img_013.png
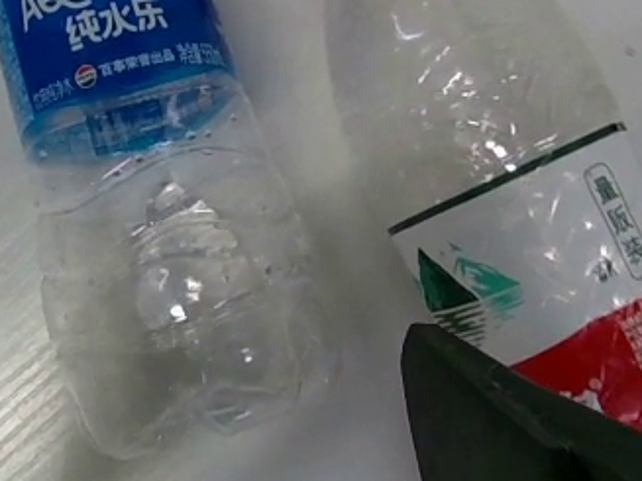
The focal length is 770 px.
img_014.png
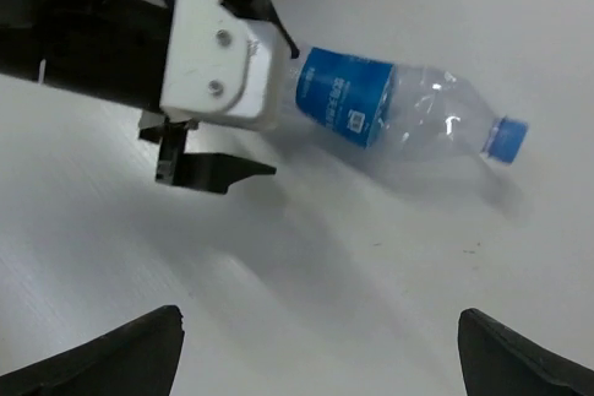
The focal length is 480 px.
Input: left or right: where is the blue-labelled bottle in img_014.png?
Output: right
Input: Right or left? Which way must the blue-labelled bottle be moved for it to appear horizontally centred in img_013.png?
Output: right
